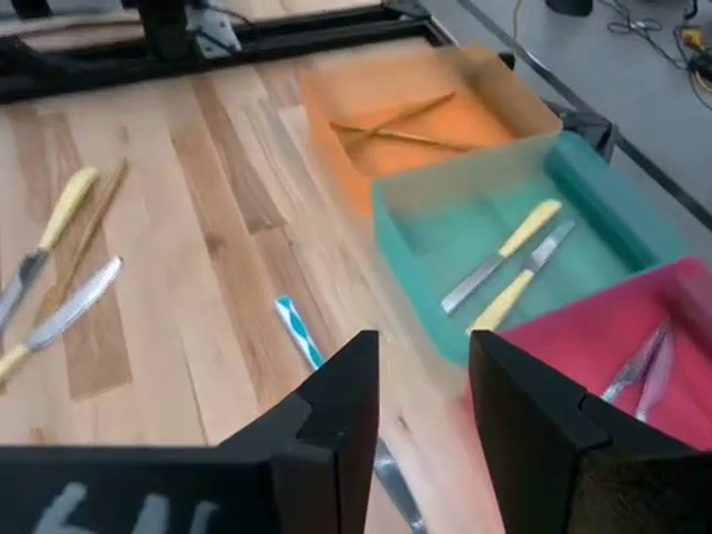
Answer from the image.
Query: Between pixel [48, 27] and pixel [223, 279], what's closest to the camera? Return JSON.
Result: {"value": "pixel [223, 279]"}
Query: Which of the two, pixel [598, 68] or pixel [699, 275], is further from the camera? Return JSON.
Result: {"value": "pixel [598, 68]"}
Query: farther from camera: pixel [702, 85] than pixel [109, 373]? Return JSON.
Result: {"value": true}
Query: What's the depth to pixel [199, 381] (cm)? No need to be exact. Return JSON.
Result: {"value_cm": 40}
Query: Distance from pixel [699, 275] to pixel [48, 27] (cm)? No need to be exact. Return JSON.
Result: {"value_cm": 85}
